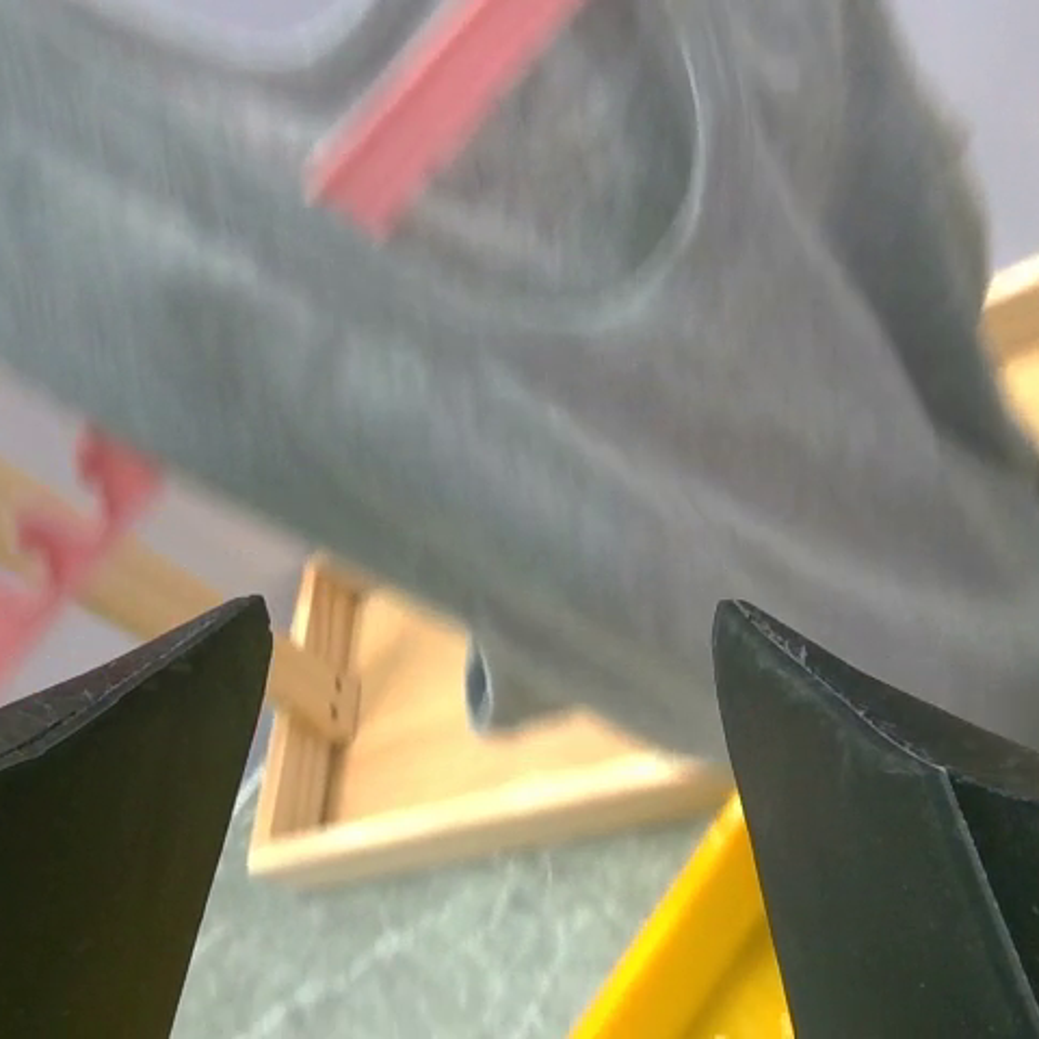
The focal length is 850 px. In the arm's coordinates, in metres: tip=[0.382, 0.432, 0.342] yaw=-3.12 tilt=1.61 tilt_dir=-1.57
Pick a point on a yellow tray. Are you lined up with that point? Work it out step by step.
Yellow tray: at (700, 972)
Spot straight below the gripper: (918, 1008)
Offset right in the picture ≈ -0.083 m
Offset up in the picture ≈ 0.019 m
Picture right, in the arm's axes = (cos(yaw), sin(yaw)) = (cos(-3.12), sin(-3.12)) = (-1.000, -0.022)
Picture up, in the arm's axes = (-sin(yaw), cos(yaw)) = (0.022, -1.000)
Move = offset right × picture right + offset up × picture up = -0.083 × (-1.000, -0.022) + 0.019 × (0.022, -1.000) = (0.083, -0.017) m
Goal = tip + move = (0.382, 0.432) + (0.083, -0.017) = (0.465, 0.415) m
Distance to move = √(0.083² + (-0.017)²) = 0.085 m
Lined up (within 0.02 m)? 0.085 ≥ 0.02, so no
